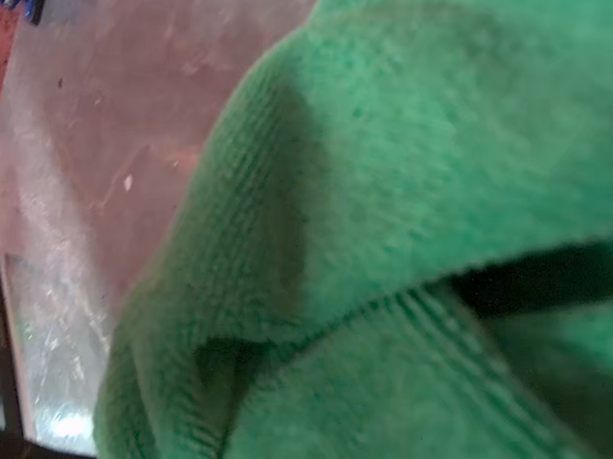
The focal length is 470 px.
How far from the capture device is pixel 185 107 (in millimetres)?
173

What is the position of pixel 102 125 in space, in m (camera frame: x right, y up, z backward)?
(-0.102, 0.050, -0.226)

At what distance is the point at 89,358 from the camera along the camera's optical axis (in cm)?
19.8

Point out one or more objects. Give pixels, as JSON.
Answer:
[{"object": "green cloth", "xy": [441, 361]}]

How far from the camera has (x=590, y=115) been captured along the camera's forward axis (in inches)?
2.45

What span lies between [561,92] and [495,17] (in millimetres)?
14

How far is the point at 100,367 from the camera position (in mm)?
188

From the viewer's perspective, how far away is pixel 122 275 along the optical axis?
0.612 ft

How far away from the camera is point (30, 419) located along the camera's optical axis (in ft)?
0.79

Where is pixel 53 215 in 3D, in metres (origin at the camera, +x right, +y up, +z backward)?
(-0.151, 0.009, -0.259)

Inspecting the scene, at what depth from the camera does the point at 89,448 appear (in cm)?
18.5

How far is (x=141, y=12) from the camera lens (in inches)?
8.35

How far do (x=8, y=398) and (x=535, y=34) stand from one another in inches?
12.14

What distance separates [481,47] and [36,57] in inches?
14.53
